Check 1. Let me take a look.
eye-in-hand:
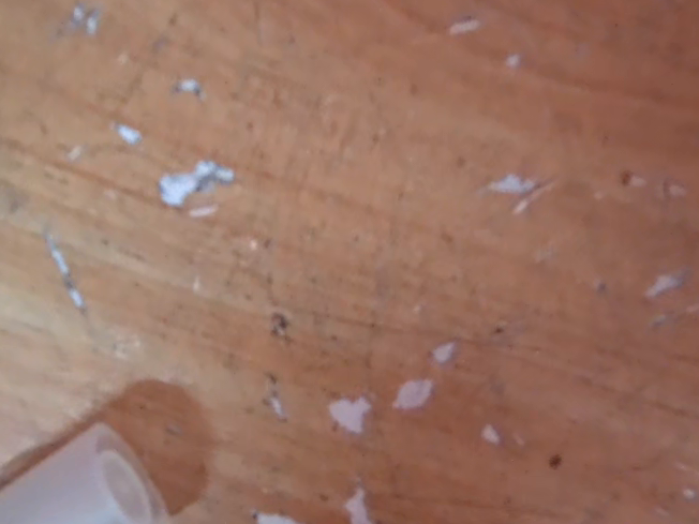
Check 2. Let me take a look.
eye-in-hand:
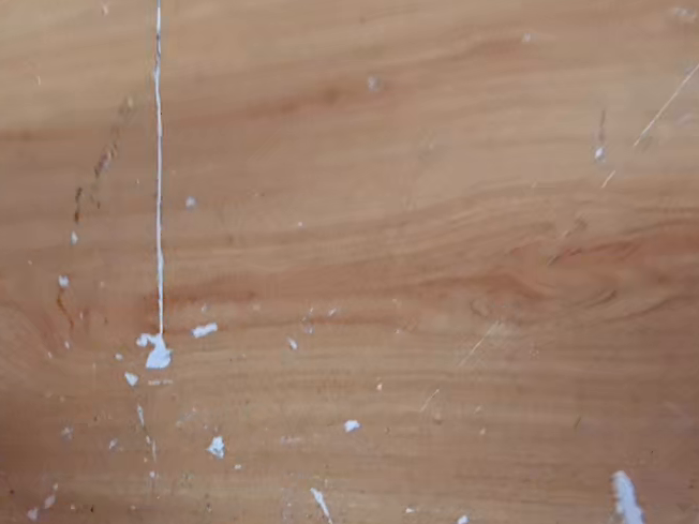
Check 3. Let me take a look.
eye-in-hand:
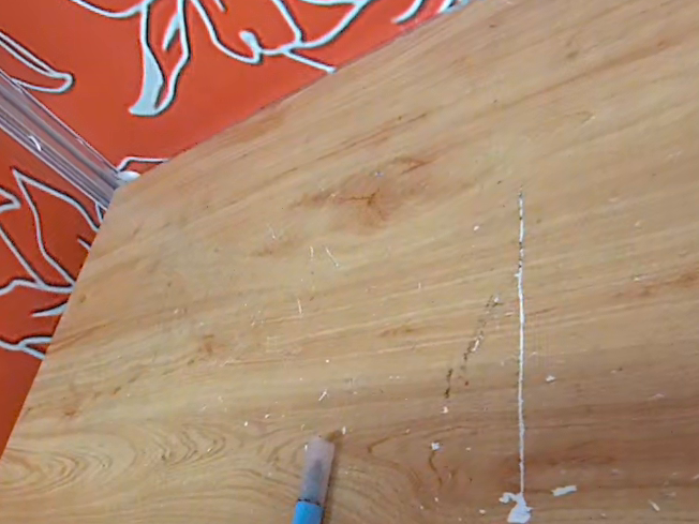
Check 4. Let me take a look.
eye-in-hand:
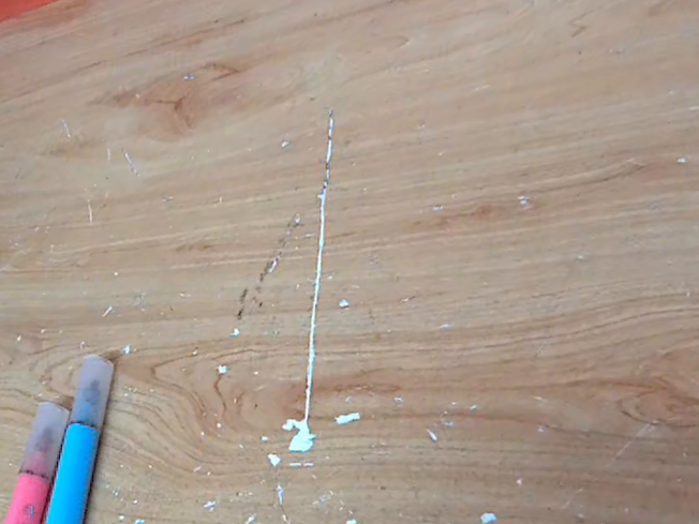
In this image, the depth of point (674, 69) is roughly 31.6 centimeters.
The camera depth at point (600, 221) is 28.9 centimeters.
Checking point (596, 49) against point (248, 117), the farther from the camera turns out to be point (248, 117).
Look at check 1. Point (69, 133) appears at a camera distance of 8.7 centimeters.
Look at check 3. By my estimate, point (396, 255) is 45.5 centimeters from the camera.
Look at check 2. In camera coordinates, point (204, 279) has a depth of 28.1 centimeters.
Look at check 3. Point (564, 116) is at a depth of 42.9 centimeters.
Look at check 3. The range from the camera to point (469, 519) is 32.0 centimeters.
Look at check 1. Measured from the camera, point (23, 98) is 8.7 centimeters away.
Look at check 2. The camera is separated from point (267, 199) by 28.7 centimeters.
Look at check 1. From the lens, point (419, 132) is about 9.0 centimeters away.
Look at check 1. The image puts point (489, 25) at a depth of 9.1 centimeters.
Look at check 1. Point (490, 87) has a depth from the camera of 9.1 centimeters.
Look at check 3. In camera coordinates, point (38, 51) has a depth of 75.7 centimeters.
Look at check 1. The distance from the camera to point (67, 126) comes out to 8.7 centimeters.
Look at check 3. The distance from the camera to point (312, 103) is 64.3 centimeters.
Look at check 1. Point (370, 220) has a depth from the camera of 9.0 centimeters.
